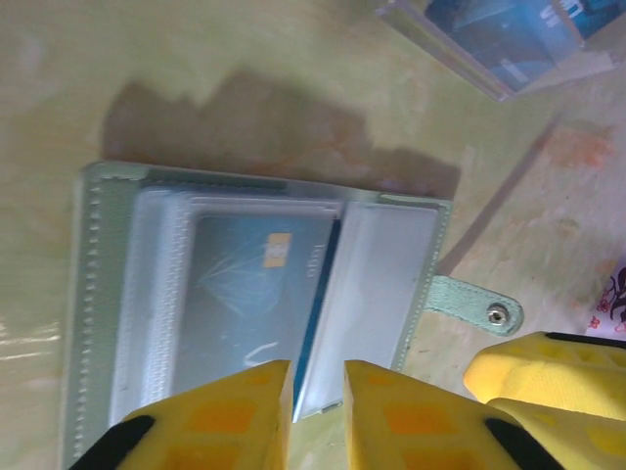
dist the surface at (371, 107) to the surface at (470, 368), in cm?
10.2
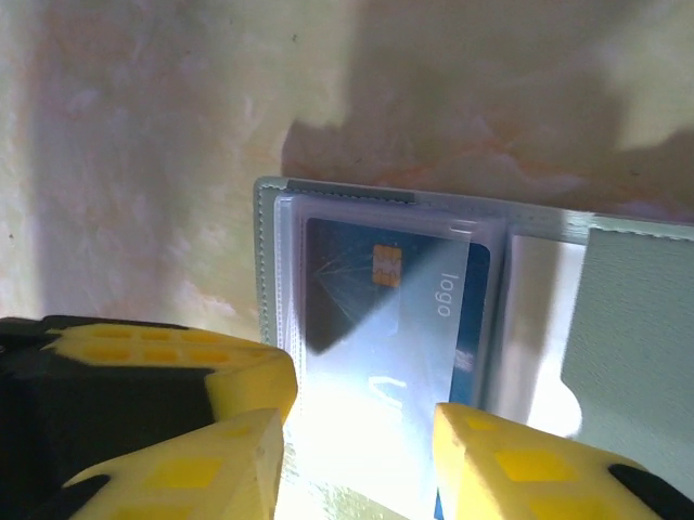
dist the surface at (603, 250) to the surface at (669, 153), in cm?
2.4
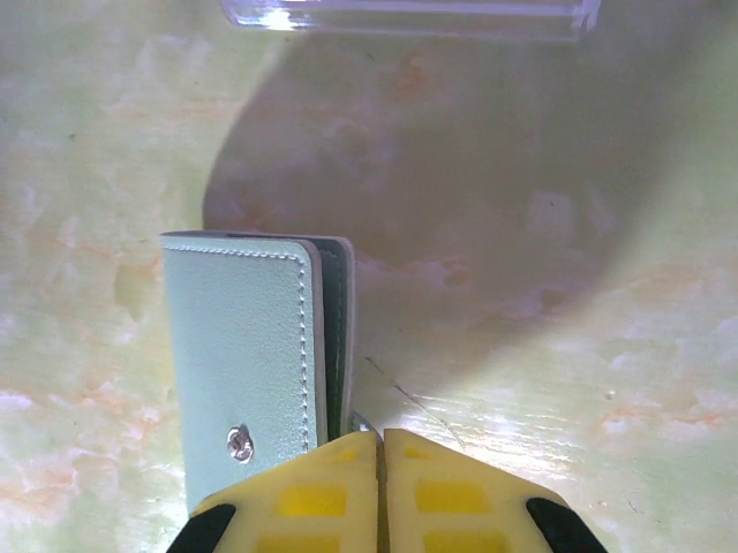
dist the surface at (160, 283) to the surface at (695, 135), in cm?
16.9
